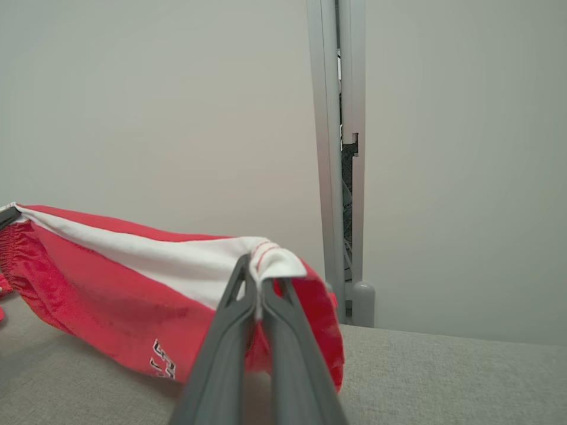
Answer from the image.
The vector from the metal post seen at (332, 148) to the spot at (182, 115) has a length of 26.1 centimeters.
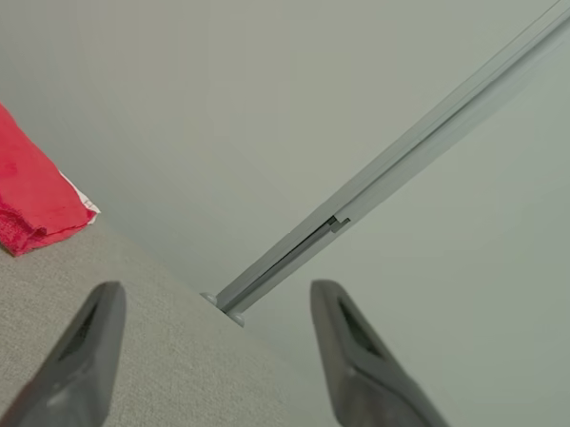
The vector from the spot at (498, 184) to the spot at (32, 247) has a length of 71.8 centimeters.
